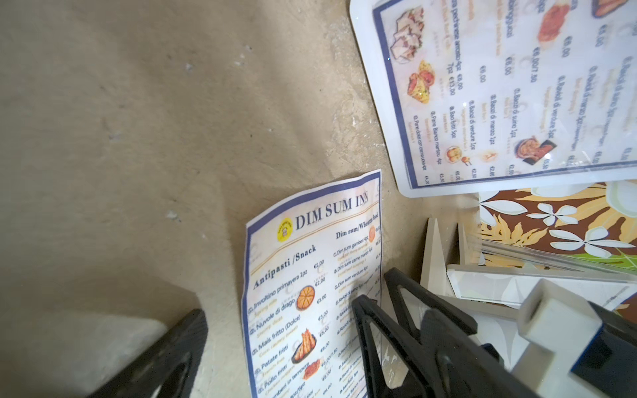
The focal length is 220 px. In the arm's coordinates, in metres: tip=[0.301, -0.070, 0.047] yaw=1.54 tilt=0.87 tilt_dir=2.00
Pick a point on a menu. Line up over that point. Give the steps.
Menu: at (313, 239)
Going straight down, the gripper lands at: (267, 290)
Error right in the image ~ 0.034 m
Error up in the image ~ 0.018 m
Image right, in the arm's axes = (cos(yaw), sin(yaw)) = (cos(1.54), sin(1.54)) = (0.031, 1.000)
Image up, in the arm's axes = (-sin(yaw), cos(yaw)) = (-1.000, 0.031)
Move = error right * image right + error up * image up = 0.034 * (0.031, 1.000) + 0.018 * (-1.000, 0.031) = (-0.017, 0.035) m
Goal = tip + move = (0.301, -0.070) + (-0.017, 0.035) = (0.284, -0.035) m
Length of the move = sqrt((-0.017)**2 + 0.035**2) = 0.039 m
Lined up already (within 0.02 m)? 0.039 >= 0.02, so no
